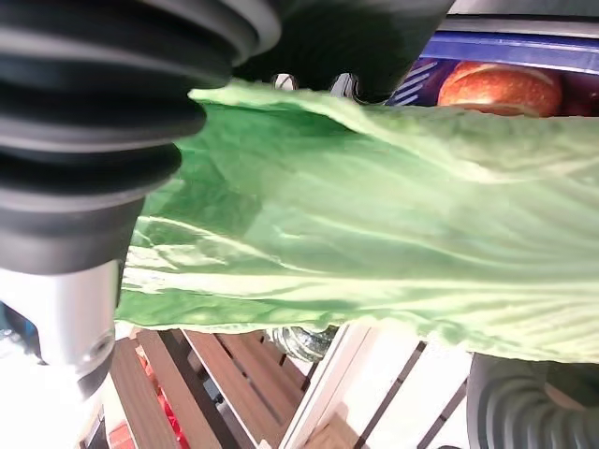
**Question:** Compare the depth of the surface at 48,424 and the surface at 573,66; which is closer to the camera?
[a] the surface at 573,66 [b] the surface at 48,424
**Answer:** [b]

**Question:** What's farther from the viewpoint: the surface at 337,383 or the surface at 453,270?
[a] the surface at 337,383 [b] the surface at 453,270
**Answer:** [a]

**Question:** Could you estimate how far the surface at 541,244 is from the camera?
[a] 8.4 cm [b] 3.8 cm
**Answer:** [a]

